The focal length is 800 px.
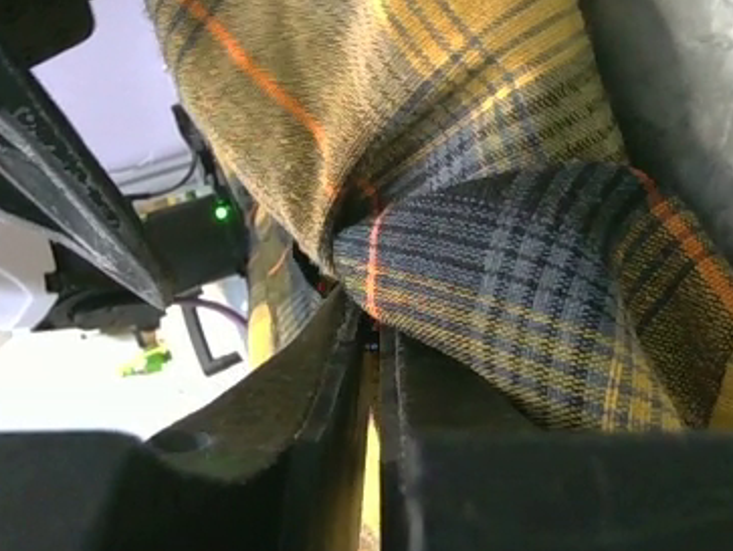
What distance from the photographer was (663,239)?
10.0 centimetres

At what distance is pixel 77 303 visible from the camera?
517 mm

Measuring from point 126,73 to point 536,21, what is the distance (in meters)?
0.774

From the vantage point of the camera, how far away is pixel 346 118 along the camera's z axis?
0.116 m

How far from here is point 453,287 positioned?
0.330ft

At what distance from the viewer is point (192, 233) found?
552 mm

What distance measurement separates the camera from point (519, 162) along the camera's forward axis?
4.08 inches

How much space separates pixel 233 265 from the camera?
22.11 inches

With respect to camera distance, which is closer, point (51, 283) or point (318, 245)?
point (318, 245)

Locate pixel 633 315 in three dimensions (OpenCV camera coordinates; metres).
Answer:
(0.034, 0.005, 0.100)

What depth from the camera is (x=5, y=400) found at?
2.778 meters

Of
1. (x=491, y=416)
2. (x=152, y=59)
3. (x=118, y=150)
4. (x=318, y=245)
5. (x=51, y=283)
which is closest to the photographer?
(x=491, y=416)

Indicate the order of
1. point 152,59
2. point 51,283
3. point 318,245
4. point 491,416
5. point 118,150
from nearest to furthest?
point 491,416, point 318,245, point 51,283, point 152,59, point 118,150

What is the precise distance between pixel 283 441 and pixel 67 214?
0.101 meters

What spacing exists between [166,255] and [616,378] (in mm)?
489

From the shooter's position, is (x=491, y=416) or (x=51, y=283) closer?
(x=491, y=416)

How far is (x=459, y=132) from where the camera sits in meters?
0.108

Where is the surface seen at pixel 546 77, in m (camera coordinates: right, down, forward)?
(0.024, -0.026, 0.103)

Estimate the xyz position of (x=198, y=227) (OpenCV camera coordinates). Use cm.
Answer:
(-11.5, -3.4, 55.4)

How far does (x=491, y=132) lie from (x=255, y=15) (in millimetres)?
42

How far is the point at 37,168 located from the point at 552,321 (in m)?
0.105

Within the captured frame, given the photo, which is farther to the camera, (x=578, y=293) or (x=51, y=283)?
(x=51, y=283)
